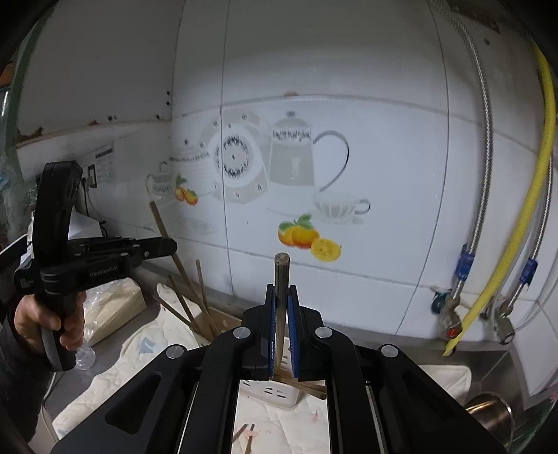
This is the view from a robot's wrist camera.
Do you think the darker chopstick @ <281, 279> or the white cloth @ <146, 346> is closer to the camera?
It looks like the darker chopstick is nearer.
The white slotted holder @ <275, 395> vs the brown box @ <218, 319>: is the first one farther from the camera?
no
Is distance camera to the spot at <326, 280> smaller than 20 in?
yes
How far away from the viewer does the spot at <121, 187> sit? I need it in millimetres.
The spot at <121, 187> sits about 470 mm away.
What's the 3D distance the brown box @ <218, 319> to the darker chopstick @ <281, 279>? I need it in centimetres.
I'd say 28.4 cm.
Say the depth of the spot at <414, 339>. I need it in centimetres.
I'd say 29.6 cm.
